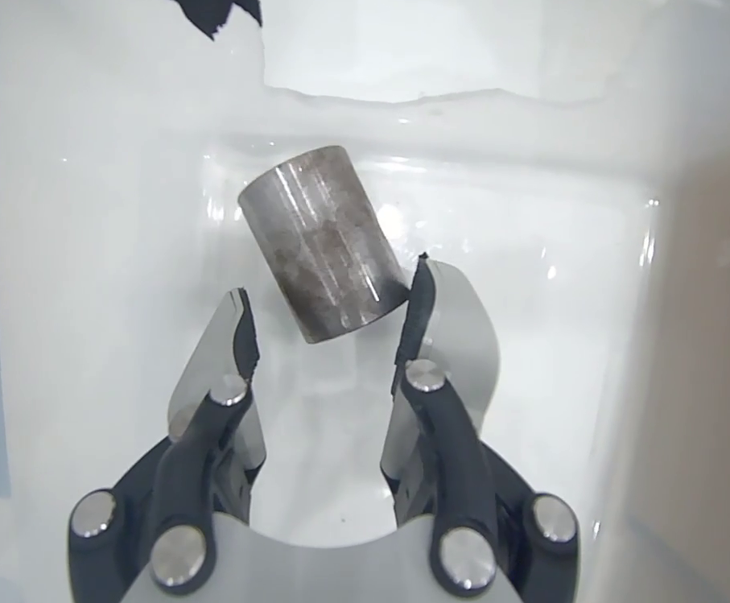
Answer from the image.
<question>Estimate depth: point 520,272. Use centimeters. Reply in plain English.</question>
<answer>Point 520,272 sits 14cm from the camera.</answer>
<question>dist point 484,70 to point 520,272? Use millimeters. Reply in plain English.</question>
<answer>The distance from point 484,70 to point 520,272 is 81mm.</answer>
